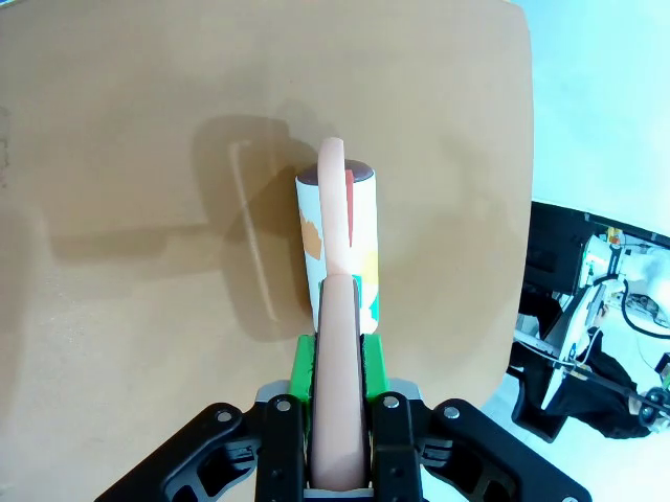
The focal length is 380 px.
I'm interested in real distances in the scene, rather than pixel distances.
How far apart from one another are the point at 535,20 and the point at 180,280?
1.093 meters

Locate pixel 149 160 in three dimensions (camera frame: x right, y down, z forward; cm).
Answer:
(-8.1, -4.3, 15.1)

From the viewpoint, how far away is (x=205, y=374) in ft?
0.660

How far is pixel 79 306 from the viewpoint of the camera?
0.475 ft

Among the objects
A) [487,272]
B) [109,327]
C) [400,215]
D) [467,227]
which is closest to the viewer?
[109,327]

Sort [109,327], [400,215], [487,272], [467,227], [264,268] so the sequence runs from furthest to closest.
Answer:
[487,272] > [467,227] > [400,215] > [264,268] > [109,327]

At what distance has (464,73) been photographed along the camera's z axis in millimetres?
278

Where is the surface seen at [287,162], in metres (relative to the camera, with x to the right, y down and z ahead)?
(-0.025, -0.051, 0.198)

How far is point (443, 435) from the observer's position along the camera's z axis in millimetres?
94

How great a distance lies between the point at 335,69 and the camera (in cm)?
19.9

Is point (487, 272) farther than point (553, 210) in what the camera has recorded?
No

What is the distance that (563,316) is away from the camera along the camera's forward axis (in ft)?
4.578

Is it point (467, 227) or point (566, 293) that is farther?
point (566, 293)

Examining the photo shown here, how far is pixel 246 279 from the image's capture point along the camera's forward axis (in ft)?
0.668

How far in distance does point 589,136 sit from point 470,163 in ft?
2.742

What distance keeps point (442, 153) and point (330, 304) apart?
0.635 ft

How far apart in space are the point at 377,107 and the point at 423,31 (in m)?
0.076

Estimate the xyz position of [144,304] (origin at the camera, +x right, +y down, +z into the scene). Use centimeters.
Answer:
(-9.1, 2.3, 16.8)

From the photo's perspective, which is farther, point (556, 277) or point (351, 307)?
point (556, 277)

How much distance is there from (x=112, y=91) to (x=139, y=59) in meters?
0.018

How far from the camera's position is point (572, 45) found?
759mm

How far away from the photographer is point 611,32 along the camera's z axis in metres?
0.665

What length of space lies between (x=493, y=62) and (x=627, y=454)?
2.538m
